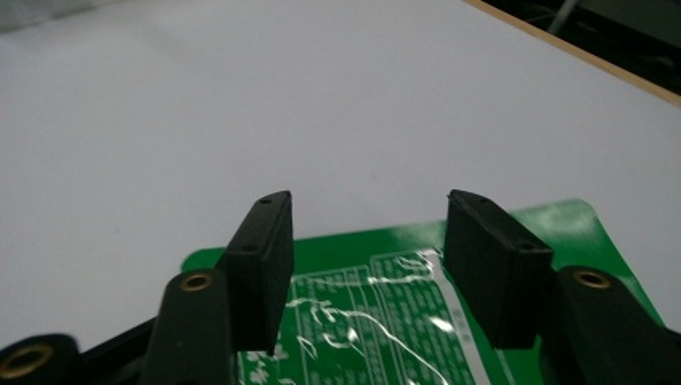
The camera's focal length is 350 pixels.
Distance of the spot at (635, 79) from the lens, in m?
Its depth is about 0.322 metres.
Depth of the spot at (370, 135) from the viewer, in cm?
It's 24.1 centimetres away.
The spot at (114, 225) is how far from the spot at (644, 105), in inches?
roughly 16.0 inches
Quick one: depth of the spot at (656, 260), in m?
Depth: 0.206 metres.
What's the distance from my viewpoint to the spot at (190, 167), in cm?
21.1 centimetres, roughly.
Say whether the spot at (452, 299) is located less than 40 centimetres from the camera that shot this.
yes
